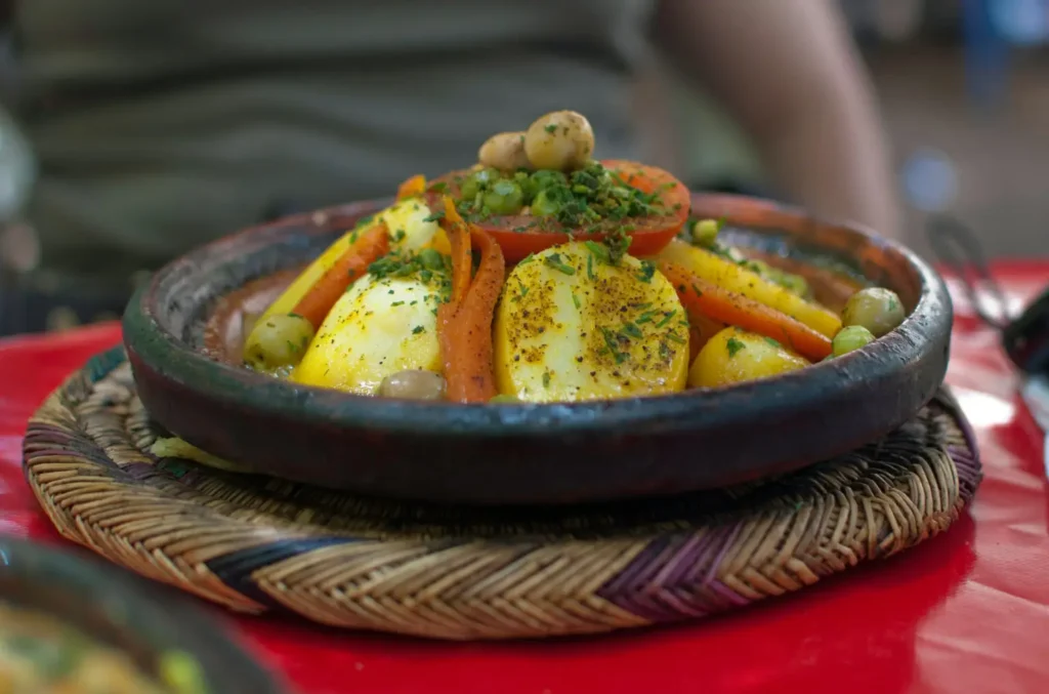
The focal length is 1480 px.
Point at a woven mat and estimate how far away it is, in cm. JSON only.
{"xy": [479, 548], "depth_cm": 42.5}
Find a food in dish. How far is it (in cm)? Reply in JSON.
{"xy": [548, 290], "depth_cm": 48.3}
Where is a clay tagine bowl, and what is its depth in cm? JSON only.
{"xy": [527, 435], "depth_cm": 41.3}
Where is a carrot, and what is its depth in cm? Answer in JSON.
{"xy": [469, 313], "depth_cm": 48.3}
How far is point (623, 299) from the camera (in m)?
0.489
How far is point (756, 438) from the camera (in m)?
0.425
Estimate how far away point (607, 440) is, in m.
0.413
